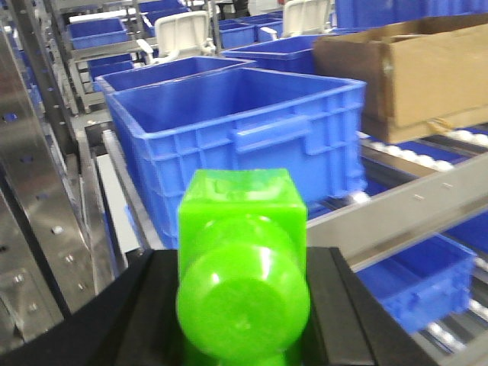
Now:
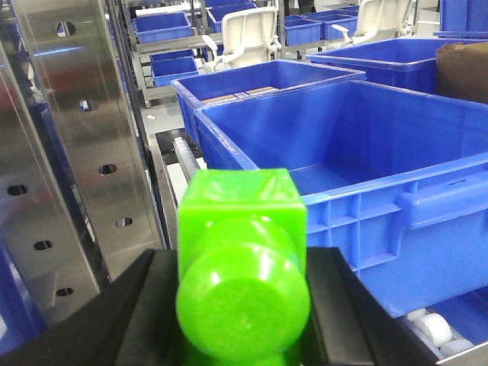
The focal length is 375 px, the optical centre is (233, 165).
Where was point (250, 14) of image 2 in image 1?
[181, 18]
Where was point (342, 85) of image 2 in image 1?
[234, 71]
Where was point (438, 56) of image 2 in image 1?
[313, 46]
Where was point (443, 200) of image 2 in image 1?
[258, 133]
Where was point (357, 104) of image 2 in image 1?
[248, 87]
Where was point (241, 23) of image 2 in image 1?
[173, 26]
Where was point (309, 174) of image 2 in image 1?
hidden
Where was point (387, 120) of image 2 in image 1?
[266, 97]
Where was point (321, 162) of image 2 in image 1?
hidden
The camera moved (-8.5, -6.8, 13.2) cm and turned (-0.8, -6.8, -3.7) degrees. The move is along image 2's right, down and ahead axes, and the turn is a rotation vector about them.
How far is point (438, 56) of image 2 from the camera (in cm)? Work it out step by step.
In image 1: (313, 46)
Lens distortion: small
Corrected for the turn = (313, 46) rotated by (0.8, 6.8, 3.7) degrees = (370, 43)
Parallax in x = 370 − 438 = -68 px
Pixels from centre = 370 − 233 = 137 px
Depth = (focal length × move right − pixels from centre × move ahead) / parallax = (375 × (-8.5) − 137 × 13.2) / (-68) = (-3187.5 − 1808.4) / (-68) = -4995.9 / (-68) = 73.5 cm
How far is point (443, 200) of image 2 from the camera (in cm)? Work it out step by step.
In image 1: (258, 133)
Lens distortion: small
Corrected for the turn = (258, 133) rotated by (0.8, 6.8, 3.7) degrees = (306, 130)
Parallax in x = 306 − 443 = -137 px
Pixels from centre = 306 − 233 = 73 px
Depth = (focal length × move right − pixels from centre × move ahead) / parallax = (375 × (-8.5) − 73 × 13.2) / (-137) = (-3187.5 − 963.6) / (-137) = -4151.1 / (-137) = 30.3 cm
